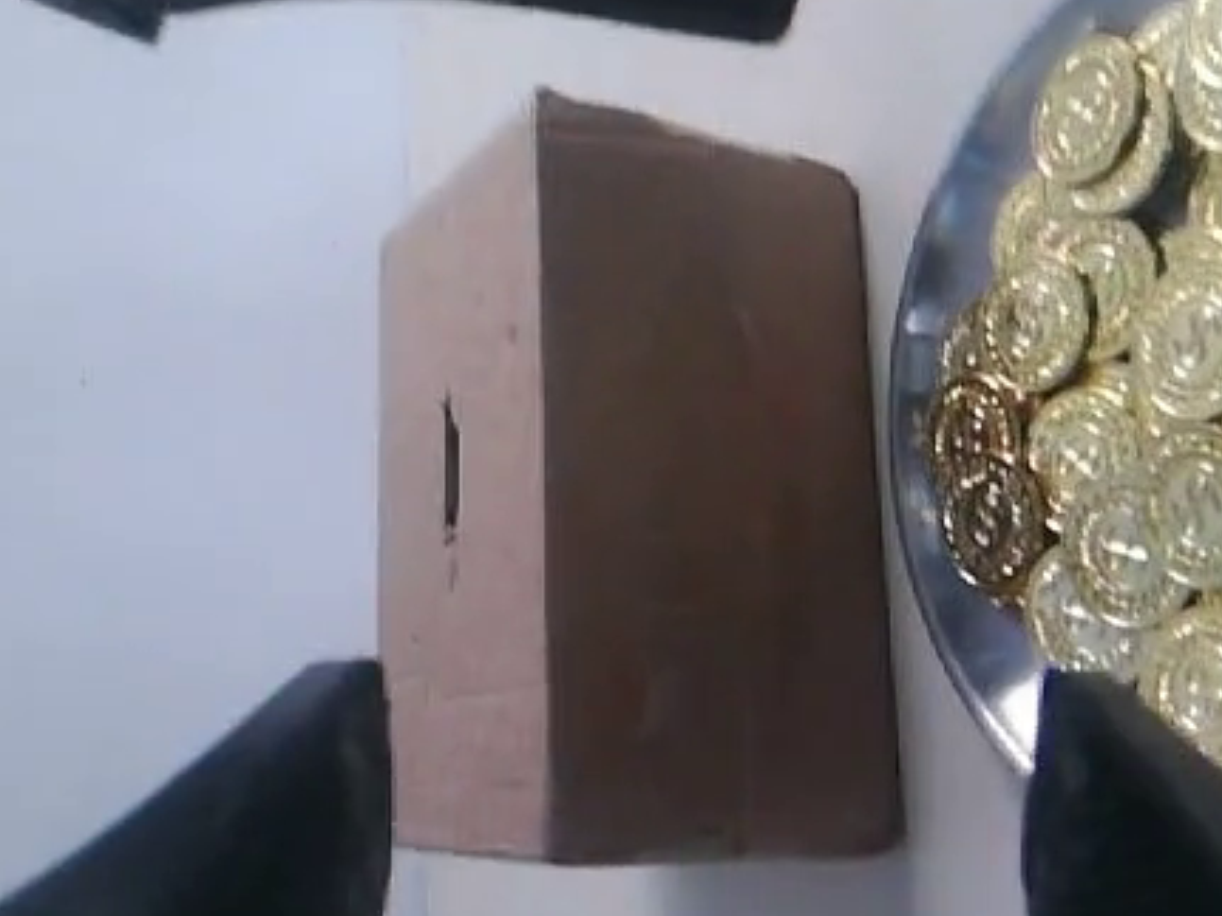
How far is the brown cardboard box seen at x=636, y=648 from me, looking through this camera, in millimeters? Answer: About 349 mm
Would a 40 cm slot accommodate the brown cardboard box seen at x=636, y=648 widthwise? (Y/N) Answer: Y
